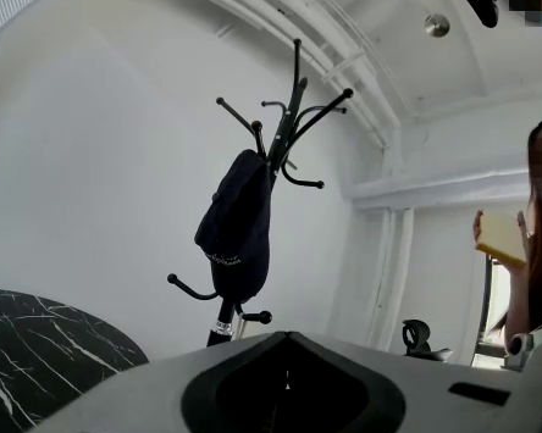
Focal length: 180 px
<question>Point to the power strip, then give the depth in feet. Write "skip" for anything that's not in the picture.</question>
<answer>skip</answer>
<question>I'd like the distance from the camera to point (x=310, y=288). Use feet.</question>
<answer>~4.2 feet</answer>
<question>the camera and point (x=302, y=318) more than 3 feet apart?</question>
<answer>Yes</answer>
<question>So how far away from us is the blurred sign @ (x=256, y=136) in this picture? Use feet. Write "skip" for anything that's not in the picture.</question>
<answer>skip</answer>
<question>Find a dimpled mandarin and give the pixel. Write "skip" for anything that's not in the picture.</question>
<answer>skip</answer>
